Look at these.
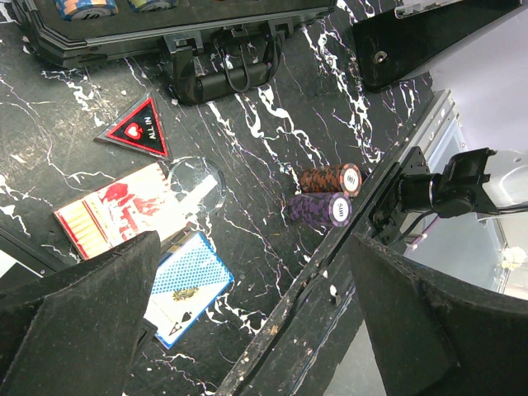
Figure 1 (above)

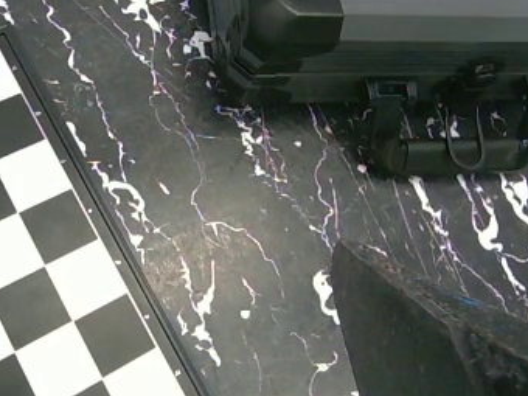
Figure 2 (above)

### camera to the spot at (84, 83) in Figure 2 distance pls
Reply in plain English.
Roughly 40.0 centimeters.

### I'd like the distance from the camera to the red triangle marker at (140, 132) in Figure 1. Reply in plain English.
I'd say 29.4 centimeters.

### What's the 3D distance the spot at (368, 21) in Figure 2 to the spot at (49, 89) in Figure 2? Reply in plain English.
approx 20.7 centimeters

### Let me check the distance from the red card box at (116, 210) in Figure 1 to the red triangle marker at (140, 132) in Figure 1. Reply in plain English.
About 7.6 centimeters apart.

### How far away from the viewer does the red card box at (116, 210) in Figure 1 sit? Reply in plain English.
The camera is 26.7 centimeters from the red card box at (116, 210) in Figure 1.

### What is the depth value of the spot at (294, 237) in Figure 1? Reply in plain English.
Roughly 41.4 centimeters from the viewpoint.

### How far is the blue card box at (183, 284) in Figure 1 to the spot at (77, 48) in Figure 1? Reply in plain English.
Roughly 20.9 centimeters.

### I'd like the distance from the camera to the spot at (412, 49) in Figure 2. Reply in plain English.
Close to 38.3 centimeters.

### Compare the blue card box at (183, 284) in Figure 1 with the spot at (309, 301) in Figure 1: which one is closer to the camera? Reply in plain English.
The blue card box at (183, 284) in Figure 1 is in front.

